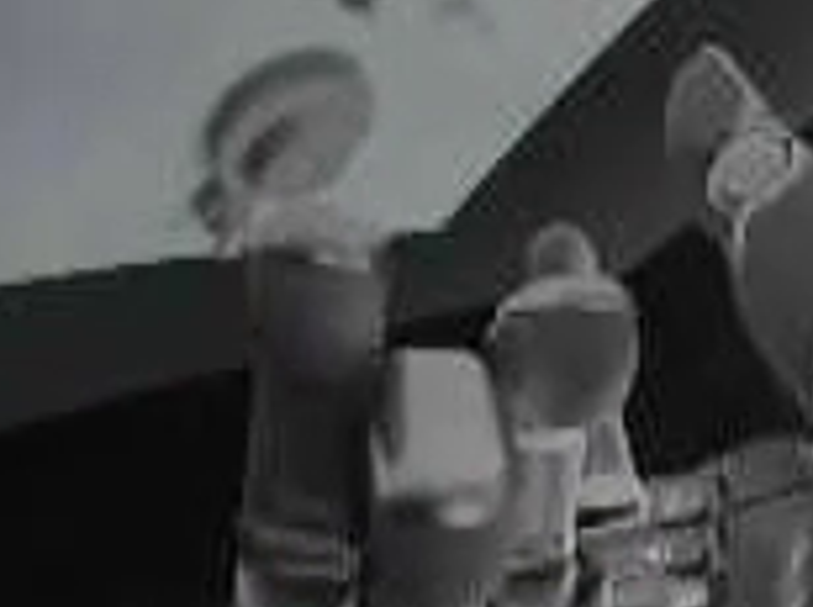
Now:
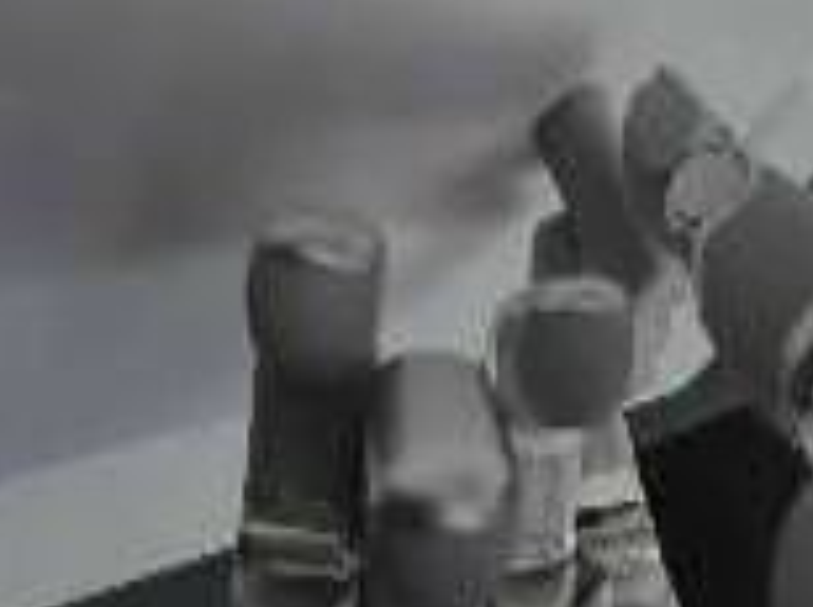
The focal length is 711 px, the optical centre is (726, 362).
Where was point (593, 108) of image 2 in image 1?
out of view
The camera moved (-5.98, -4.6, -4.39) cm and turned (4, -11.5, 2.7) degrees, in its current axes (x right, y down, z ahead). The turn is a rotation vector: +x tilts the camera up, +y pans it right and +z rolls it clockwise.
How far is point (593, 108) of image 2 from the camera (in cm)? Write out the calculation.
Same point in image 1: out of view, so can't triangulate
Depth: about 12.9 cm
